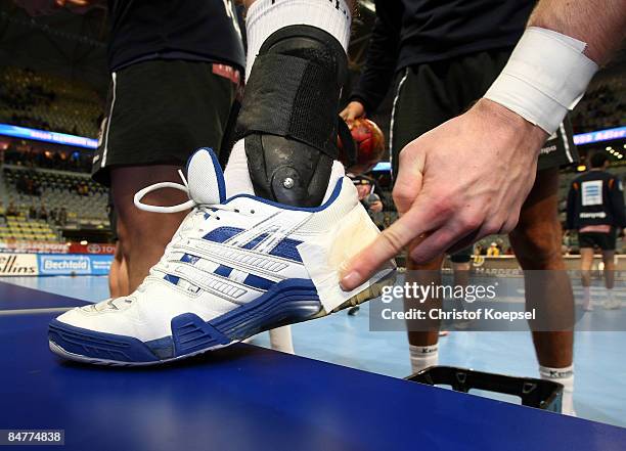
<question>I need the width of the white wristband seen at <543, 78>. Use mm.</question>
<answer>65</answer>
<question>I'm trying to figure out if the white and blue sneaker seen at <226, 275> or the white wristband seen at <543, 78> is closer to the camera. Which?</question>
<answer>white wristband</answer>
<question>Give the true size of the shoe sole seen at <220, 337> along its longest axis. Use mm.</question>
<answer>306</answer>
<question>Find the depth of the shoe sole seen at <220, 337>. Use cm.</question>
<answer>55.0</answer>
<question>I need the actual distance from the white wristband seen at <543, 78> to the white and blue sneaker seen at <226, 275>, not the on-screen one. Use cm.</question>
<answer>29.9</answer>
